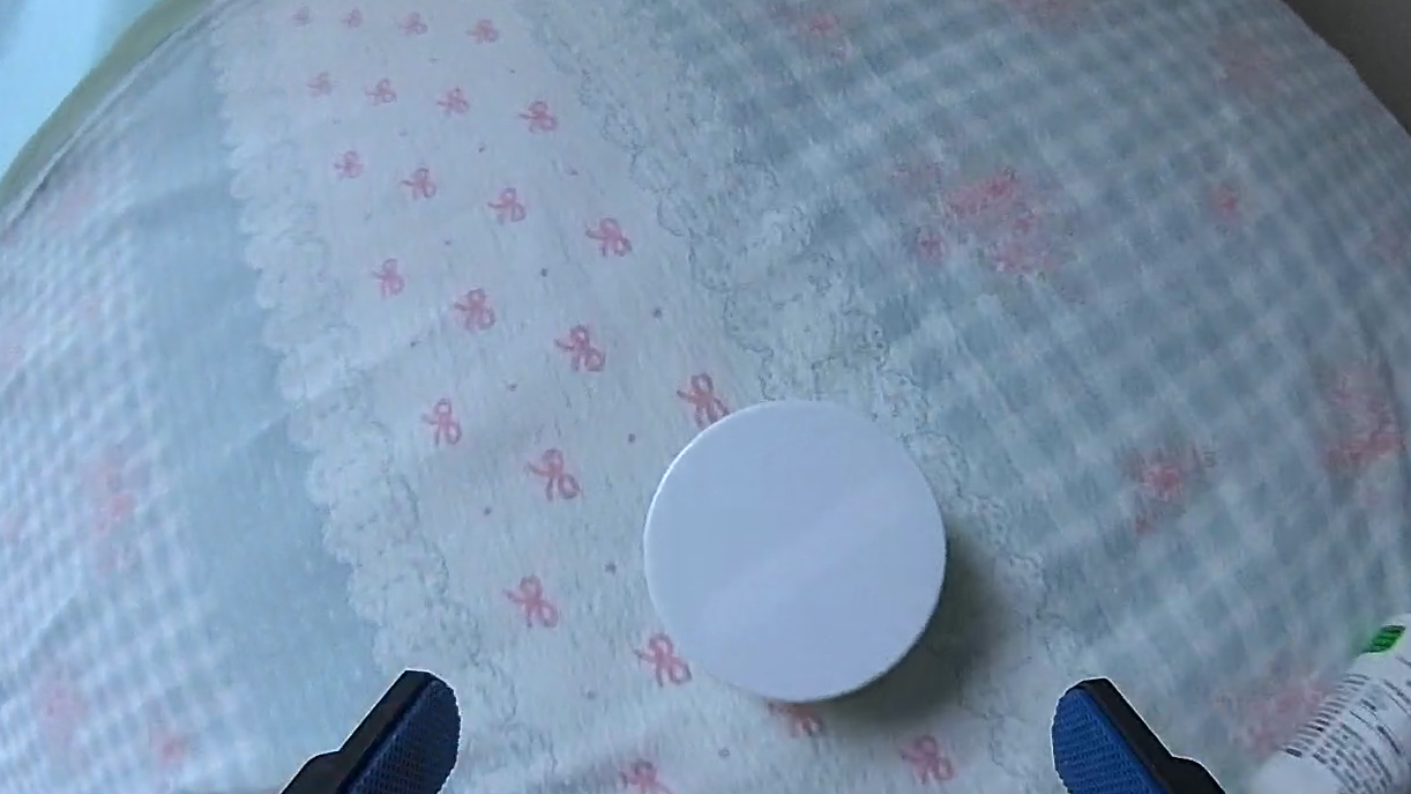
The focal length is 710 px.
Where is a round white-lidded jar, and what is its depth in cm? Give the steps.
Pixel: (796, 550)
Edge pixels: (643, 551), (947, 551)
Apparent size = 947 - 643 = 304 px
True size ≈ 6.4 cm
Depth = focal length × true size / apparent size = 710 × 6.4 / 304 = 14.9 cm
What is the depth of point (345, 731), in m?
0.179
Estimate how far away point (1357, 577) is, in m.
0.169
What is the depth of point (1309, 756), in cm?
14.7
